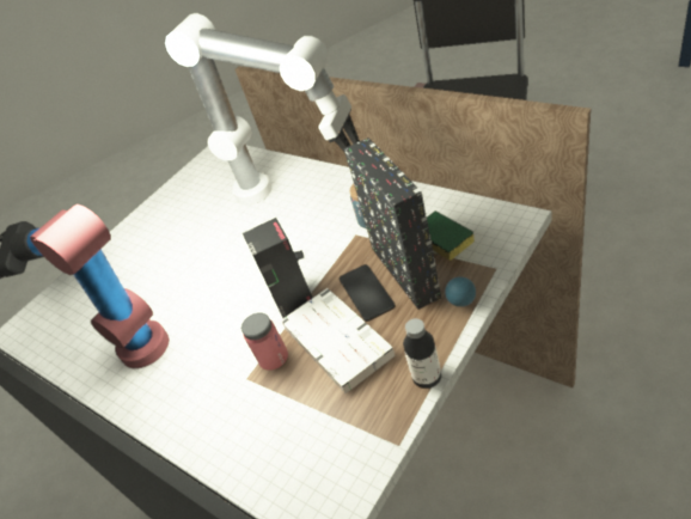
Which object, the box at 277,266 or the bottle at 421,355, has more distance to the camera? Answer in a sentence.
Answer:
Of the box at 277,266 and the bottle at 421,355, the more distant from the viewpoint is the box.
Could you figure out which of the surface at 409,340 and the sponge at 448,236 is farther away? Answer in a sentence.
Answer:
For the surface at 409,340 versus the sponge at 448,236, the deeper object is the sponge at 448,236.
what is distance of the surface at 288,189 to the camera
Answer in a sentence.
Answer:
The picture puts the surface at 288,189 at a depth of 5.0 ft.
